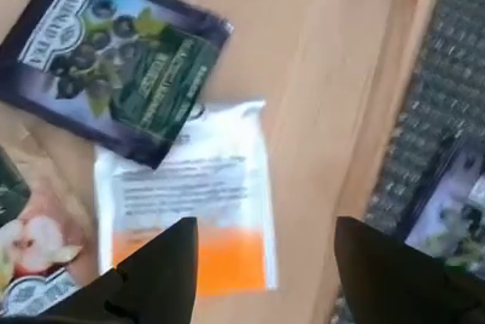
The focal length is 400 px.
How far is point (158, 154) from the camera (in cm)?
14.6
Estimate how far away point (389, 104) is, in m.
0.159
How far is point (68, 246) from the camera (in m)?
0.143
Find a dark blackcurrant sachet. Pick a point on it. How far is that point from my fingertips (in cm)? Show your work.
Where the fingertips would meet: pixel (273, 232), depth ~ 10.9 cm
Dark blackcurrant sachet: pixel (101, 63), depth ~ 14.7 cm
Ahead = object depth - fingertip depth = 14.7 - 10.9 = 3.8 cm
Right of the fingertips ~ -6.0 cm
Down from the fingertips ~ -5.6 cm
Straight-line distance = sqrt(ahead**2 + right**2 + down**2) = sqrt(3.8**2 + (-6.0)**2 + (-5.6)**2) = 9.0 cm
